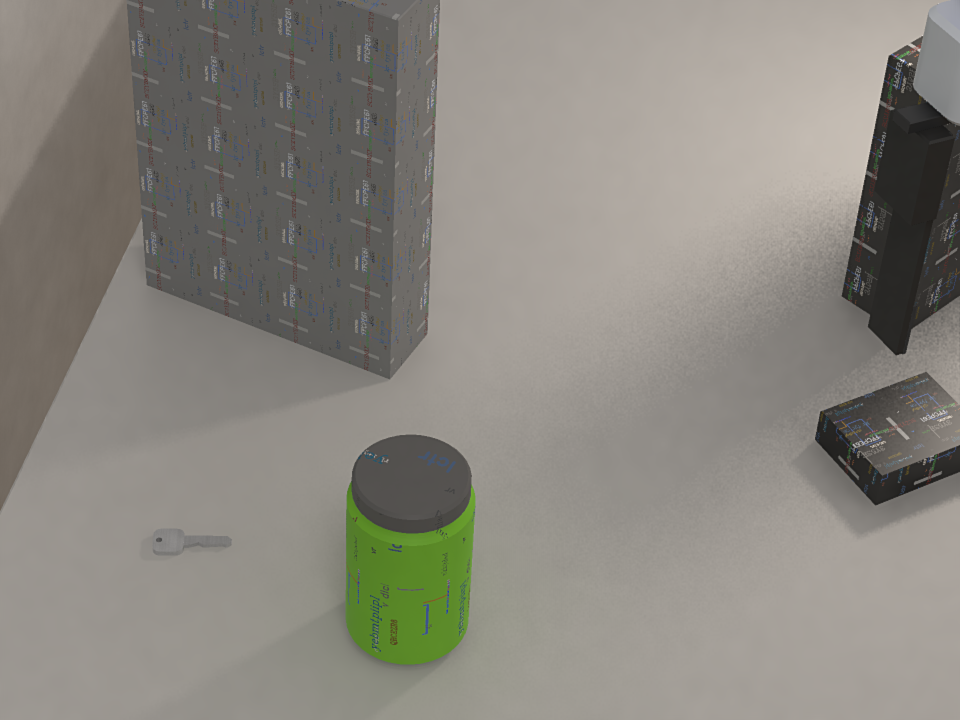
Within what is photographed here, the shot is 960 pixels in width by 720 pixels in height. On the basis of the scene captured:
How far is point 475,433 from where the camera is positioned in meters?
1.53

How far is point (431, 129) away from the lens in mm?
1480

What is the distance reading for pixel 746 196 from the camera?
173.4cm

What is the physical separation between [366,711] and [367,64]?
1.271 feet

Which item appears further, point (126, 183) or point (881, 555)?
point (126, 183)

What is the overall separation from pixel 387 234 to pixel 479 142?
302 millimetres

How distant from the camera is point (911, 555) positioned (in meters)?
1.47

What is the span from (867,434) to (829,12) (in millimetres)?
532

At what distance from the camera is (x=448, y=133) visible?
1.78m

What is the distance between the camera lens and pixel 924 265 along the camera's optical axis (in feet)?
5.21

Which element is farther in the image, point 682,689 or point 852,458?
point 852,458

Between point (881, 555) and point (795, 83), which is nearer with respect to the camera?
point (881, 555)

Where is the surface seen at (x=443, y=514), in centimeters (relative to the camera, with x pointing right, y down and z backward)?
(-2.0, 8.7, -130.3)

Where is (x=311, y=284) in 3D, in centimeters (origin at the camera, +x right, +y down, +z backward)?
(-11.2, -5.0, -154.8)

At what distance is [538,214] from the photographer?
1.71 metres

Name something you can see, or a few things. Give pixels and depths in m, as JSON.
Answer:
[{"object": "key", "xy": [178, 541], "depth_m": 1.446}, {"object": "jar", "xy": [409, 549], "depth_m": 1.311}]

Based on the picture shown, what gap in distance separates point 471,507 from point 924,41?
17.44 inches

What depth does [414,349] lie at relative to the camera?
1591mm
